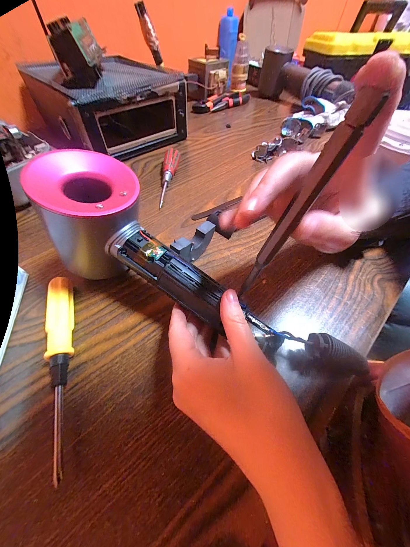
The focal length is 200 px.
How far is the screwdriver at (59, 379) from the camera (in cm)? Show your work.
Edges: (59, 277), (59, 484)
Physical span across the line of sight: about 17.2 cm
Apparent span = 484 - 277 = 207 px
Depth = focal length * physical span / apparent span = 200 * 17.2 / 207 = 16.6 cm
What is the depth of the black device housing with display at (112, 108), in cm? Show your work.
Edges: (35, 106), (187, 93)
Physical span across the line of sight: about 29.2 cm
Apparent span = sqrt((187 - 35)^2 + (106 - 93)^2) = 153 px
Depth = focal length * physical span / apparent span = 200 * 29.2 / 153 = 38.2 cm
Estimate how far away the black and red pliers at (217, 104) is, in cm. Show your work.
Edges: (191, 110), (250, 95)
Physical span across the line of sight: about 17.2 cm
Apparent span = sqrt((250 - 191)^2 + (110 - 95)^2) = 61 px
Depth = focal length * physical span / apparent span = 200 * 17.2 / 61 = 56.4 cm
